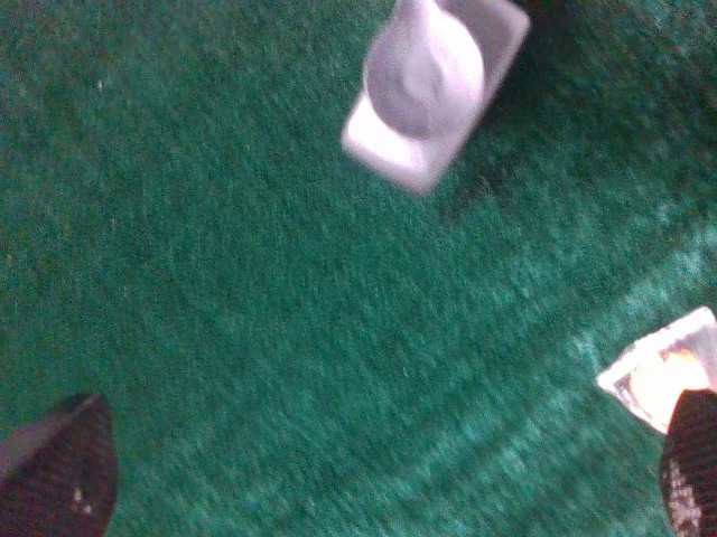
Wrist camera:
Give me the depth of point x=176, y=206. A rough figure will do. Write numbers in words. Twelve inches.
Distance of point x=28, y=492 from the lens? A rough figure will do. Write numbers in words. Four inches.
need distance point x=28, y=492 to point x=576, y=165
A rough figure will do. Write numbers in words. Nine inches.
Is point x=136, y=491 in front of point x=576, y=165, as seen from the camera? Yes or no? No.
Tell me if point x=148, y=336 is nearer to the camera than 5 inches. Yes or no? No.
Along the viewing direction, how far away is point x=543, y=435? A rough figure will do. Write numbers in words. Twelve inches.
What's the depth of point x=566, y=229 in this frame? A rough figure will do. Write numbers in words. Eleven inches.
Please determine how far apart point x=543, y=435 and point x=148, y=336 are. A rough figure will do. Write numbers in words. Seven inches.
